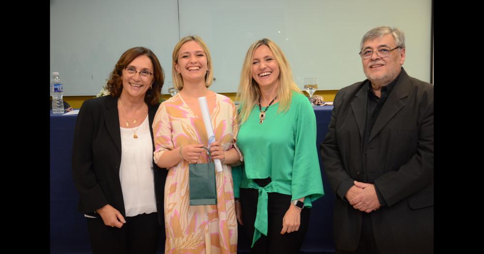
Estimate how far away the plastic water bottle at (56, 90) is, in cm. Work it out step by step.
Endpoints: (56, 72), (57, 113)
Physical size ≈ 32.7 cm
Size in pixels = √((57 - 56)² + (113 - 72)²) = 41 px
Focal length ≈ 350 px
Depth = focal length × physical size / size in pixels = 350 × 32.7 / 41 = 279.1 cm
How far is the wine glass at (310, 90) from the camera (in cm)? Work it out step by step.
Endpoints: (310, 77), (311, 102)
Physical size ≈ 20.9 cm
Size in pixels = √((311 - 310)² + (102 - 77)²) = 25 px
Depth = focal length × physical size / size in pixels = 350 × 20.9 / 25 = 292.6 cm
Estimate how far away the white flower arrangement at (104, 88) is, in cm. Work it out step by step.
Endpoints: (107, 79), (97, 97)
Physical size ≈ 16.1 cm
Size in pixels = √((107 - 97)² + (97 - 79)²) = 21 px
Depth = focal length × physical size / size in pixels = 350 × 16.1 / 21 = 268.3 cm
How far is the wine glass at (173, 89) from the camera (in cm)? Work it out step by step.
Endpoints: (168, 82), (176, 94)
Physical size ≈ 12.6 cm
Size in pixels = √((176 - 168)² + (94 - 82)²) = 14 px
Depth = focal length × physical size / size in pixels = 350 × 12.6 / 14 = 315.0 cm
